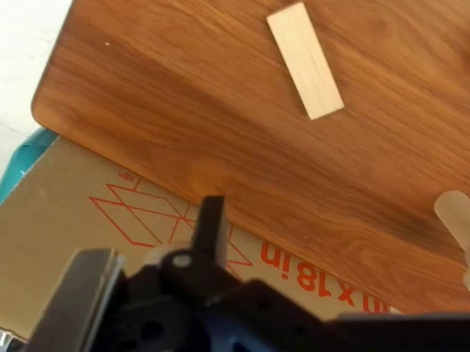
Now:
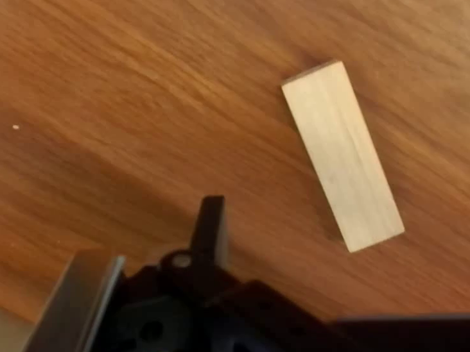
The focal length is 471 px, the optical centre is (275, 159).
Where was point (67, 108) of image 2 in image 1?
[137, 31]
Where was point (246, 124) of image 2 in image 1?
[246, 41]
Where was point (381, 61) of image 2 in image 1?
[328, 0]
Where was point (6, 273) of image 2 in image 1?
[103, 134]
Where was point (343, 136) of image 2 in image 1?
[304, 48]
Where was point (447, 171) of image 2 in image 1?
[371, 70]
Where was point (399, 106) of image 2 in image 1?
[340, 29]
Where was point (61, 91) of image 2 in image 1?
[134, 21]
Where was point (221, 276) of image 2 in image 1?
on the gripper
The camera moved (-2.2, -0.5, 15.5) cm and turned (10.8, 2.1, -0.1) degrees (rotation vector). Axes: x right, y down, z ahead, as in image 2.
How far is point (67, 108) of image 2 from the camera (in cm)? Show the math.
In image 1: (137, 31)
Lens distortion: small
Without the rotation = (137, 31) rotated by (-10.8, -2.1, 0.1) degrees = (123, 122)
Disparity in x = 123 - 67 = 56 px
Pixels from centre = 123 - 275 = -152 px
Depth = (focal length · move right - pixels from centre · move ahead) / disparity = (471 · (-2.2) - (-152) · 15.5) / 56 = (-1036.2 - (-2356)) / 56 = 1319.8 / 56 = 23.6 cm
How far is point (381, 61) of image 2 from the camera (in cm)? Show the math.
In image 1: (328, 0)
Lens distortion: small
Without the rotation = (328, 0) rotated by (-10.8, -2.1, 0.1) degrees = (309, 94)
Disparity in x = 309 - 381 = -72 px
Pixels from centre = 309 - 275 = 34 px
Depth = (focal length · move right - pixels from centre · move ahead) / disparity = (471 · (-2.2) - 34 · 15.5) / (-72) = (-1036.2 - 527) / (-72) = -1563.2 / (-72) = 21.7 cm
